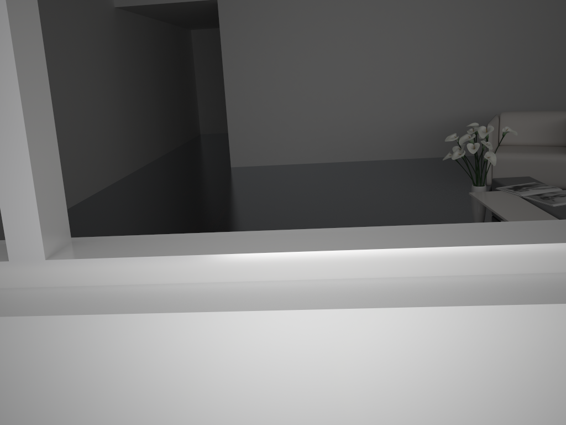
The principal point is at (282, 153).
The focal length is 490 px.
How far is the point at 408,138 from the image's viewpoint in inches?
259

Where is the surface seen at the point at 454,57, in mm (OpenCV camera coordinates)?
(2238, -1253, 6345)

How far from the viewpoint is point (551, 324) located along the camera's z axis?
1.29 meters

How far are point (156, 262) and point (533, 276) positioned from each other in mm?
744

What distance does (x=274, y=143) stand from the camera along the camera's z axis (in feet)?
22.0

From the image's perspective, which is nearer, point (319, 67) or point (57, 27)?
point (57, 27)

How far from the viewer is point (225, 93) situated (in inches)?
261

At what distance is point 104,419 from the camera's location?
4.72 feet

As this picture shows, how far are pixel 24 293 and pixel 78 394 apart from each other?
603 millimetres

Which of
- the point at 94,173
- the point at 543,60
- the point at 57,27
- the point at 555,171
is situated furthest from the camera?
the point at 543,60

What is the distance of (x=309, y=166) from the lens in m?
6.50

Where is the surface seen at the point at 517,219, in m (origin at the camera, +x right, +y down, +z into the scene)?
(1.41, 0.39, 2.94)

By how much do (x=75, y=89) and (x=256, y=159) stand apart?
8.18 ft

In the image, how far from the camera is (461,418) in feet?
4.45

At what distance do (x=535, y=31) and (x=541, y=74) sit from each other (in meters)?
0.55

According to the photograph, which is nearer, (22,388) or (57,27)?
(22,388)

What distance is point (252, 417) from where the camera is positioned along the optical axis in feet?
4.60

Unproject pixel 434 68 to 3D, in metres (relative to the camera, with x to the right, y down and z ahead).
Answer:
(1.98, -1.12, 6.39)

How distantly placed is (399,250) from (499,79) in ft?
20.0

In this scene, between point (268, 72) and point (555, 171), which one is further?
point (268, 72)

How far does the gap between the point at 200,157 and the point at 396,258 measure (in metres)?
6.96

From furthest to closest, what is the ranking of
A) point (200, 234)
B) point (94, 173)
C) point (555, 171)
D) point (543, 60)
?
point (543, 60) → point (94, 173) → point (555, 171) → point (200, 234)

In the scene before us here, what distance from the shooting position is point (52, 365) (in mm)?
1420
